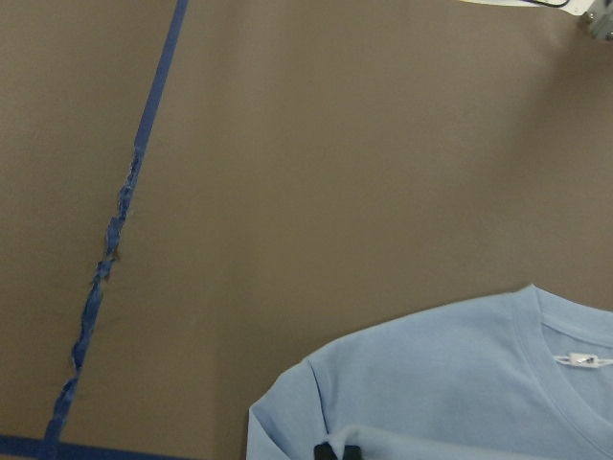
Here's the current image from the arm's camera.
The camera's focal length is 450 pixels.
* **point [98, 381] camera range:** 10.7 inches
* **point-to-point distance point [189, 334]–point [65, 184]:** 5.7 inches
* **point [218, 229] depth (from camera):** 12.3 inches
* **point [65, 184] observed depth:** 12.5 inches
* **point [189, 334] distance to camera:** 11.2 inches
